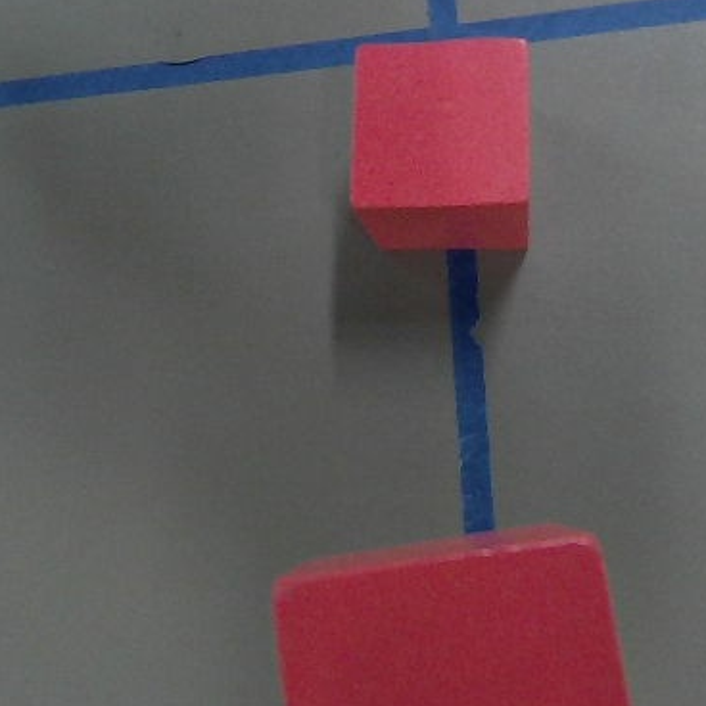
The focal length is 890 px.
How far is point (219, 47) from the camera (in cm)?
32.2
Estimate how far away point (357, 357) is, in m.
0.295
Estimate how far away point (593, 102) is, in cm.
29.6
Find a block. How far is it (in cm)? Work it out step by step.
Pixel: (442, 106)
Edges: (440, 43), (440, 248)
Size in pixels = 248 - 43 = 205 px
Physical size: about 6.3 cm
Depth = focal length * physical size / size in pixels = 890 * 6.3 / 205 = 27.4 cm
